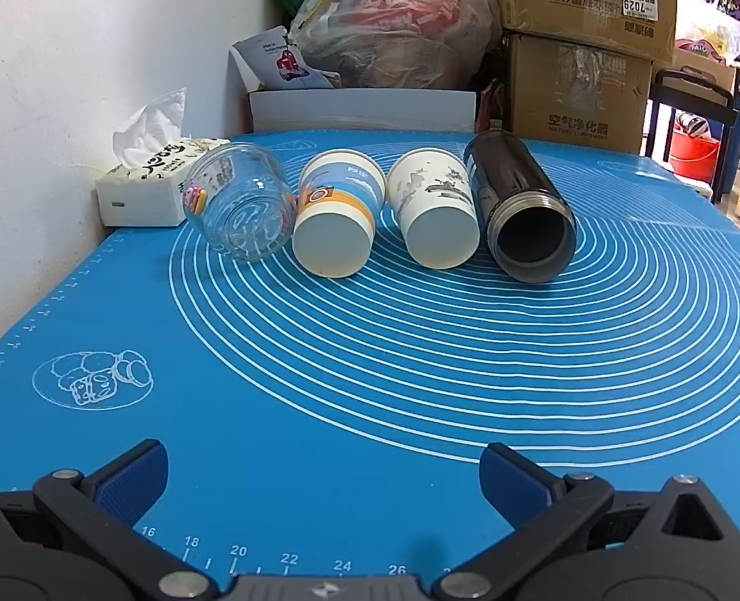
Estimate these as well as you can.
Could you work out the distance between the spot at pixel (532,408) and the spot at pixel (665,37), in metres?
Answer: 0.646 m
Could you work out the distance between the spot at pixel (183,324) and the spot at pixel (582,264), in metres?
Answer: 0.284 m
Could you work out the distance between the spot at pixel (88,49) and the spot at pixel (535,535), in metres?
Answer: 0.475 m
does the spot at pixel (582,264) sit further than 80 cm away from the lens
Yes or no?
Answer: no
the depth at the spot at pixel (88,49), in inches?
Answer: 13.3 in
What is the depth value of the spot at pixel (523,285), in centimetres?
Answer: 31.0 cm
